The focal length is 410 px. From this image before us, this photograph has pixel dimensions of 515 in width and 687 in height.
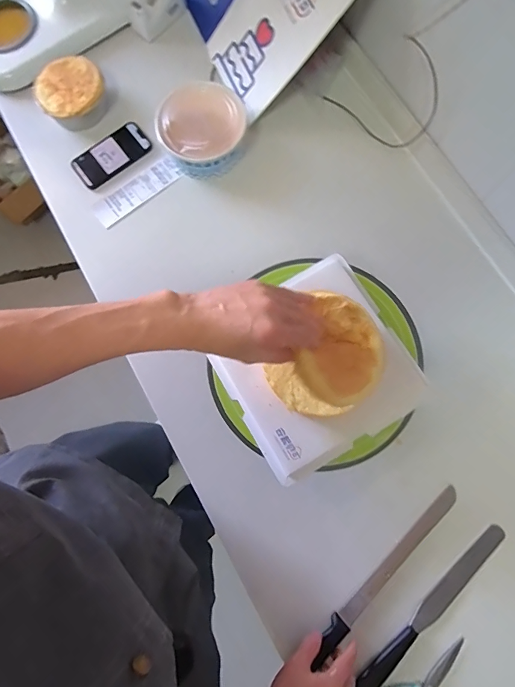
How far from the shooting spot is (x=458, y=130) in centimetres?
65.3

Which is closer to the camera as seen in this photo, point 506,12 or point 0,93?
point 506,12

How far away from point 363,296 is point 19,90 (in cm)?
79.7

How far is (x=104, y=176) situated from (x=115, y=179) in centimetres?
2.4

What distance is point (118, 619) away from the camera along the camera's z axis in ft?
0.965

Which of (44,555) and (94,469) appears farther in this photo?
(94,469)

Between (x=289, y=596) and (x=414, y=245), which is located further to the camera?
(x=414, y=245)

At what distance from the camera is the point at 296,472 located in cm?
52.9

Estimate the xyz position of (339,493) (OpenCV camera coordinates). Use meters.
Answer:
(0.134, 0.246, 0.678)

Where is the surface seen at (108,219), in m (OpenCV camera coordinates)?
(-0.278, -0.233, 0.760)

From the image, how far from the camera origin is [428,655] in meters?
0.602

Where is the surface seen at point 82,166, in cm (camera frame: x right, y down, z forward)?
(-33.3, -33.7, 77.2)

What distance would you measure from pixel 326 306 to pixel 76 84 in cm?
66.2

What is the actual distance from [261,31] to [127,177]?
0.358 meters

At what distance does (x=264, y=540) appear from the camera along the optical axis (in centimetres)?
66.2

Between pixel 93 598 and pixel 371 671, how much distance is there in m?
0.502

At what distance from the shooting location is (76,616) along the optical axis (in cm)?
27.3

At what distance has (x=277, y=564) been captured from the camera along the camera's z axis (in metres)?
0.647

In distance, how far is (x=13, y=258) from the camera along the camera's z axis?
161.1cm

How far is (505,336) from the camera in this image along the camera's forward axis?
2.307 feet

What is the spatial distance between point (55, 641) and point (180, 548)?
0.856ft

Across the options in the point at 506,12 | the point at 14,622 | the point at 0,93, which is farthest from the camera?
the point at 0,93

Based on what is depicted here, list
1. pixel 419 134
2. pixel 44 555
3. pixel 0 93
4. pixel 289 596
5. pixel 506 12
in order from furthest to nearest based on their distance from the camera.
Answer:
pixel 0 93
pixel 419 134
pixel 289 596
pixel 506 12
pixel 44 555
